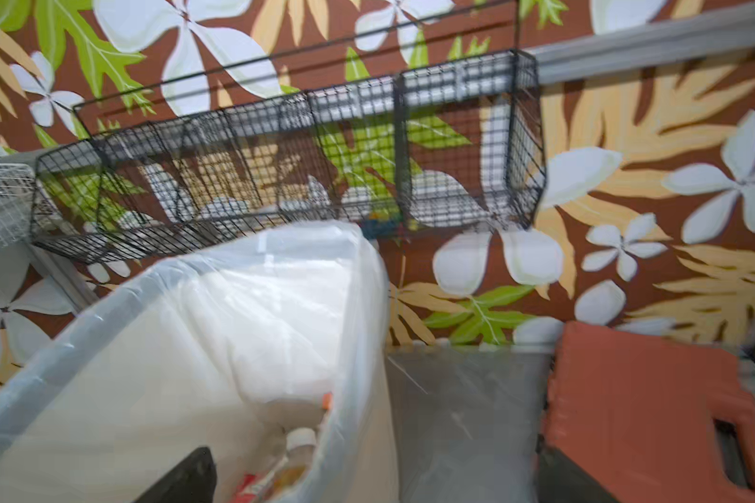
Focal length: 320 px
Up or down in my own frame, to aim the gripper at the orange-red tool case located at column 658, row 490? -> It's down.
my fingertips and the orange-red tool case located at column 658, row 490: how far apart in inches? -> Estimated at 14.6 in.
